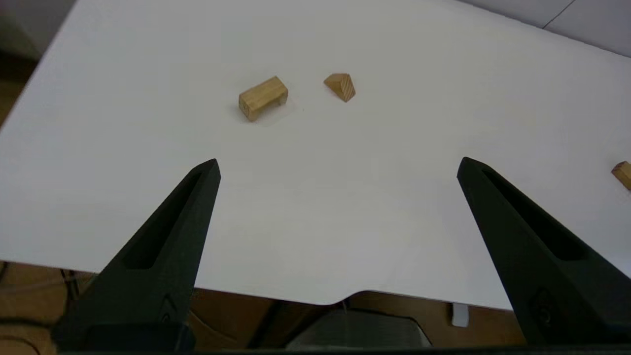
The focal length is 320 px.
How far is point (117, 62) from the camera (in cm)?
40.9
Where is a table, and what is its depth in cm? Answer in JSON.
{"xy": [316, 206], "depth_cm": 40.8}
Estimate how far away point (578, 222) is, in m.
0.505
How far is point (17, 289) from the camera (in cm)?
90.4
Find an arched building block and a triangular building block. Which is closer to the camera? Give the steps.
Arched building block: pixel (262, 97), depth ≈ 40.8 cm
Triangular building block: pixel (340, 86), depth ≈ 46.4 cm
Compare the depths: 40.8 < 46.4
Closer to the camera: arched building block
